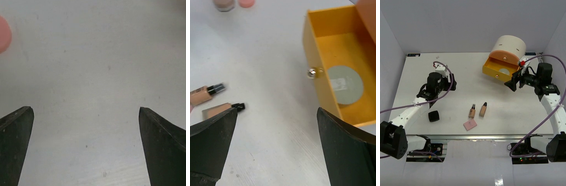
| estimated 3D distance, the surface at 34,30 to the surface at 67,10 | 5.8 centimeters. |
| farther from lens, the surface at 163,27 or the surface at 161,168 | The surface at 163,27. |
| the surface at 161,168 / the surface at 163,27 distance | 29.8 centimeters. |
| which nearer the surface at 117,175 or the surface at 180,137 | The surface at 180,137. |
